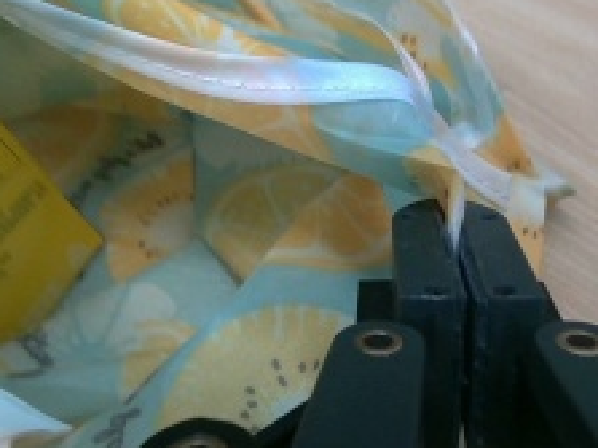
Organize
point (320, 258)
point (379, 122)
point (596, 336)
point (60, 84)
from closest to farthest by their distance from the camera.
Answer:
point (596, 336)
point (379, 122)
point (320, 258)
point (60, 84)

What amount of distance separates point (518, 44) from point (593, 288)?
8.8 cm

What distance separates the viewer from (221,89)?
116 mm

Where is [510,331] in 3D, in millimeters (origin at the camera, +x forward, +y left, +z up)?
(74, -28, -14)

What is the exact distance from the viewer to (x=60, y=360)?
13.8 centimetres

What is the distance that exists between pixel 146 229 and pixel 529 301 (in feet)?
0.377

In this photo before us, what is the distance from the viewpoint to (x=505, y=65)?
181 mm

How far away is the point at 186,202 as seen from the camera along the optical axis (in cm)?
16.9

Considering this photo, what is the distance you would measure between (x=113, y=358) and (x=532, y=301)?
9.9 centimetres

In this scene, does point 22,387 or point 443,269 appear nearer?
point 443,269

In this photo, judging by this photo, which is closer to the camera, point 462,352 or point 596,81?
point 462,352

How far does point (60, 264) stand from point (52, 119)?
0.048 metres

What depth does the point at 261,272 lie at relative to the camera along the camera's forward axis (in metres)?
0.141

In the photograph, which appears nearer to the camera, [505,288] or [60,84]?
[505,288]

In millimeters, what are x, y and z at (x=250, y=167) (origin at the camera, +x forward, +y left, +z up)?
(166, 13, 16)

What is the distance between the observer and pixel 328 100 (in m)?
0.113

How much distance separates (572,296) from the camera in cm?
14.2

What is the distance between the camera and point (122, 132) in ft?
0.585

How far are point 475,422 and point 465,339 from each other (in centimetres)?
1.1

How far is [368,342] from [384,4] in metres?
0.105

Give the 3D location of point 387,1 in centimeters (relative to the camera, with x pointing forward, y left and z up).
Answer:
(14.7, -2.3, 5.7)

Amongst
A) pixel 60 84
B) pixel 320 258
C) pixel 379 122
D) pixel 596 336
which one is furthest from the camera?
pixel 60 84

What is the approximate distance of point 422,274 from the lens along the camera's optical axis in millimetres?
82
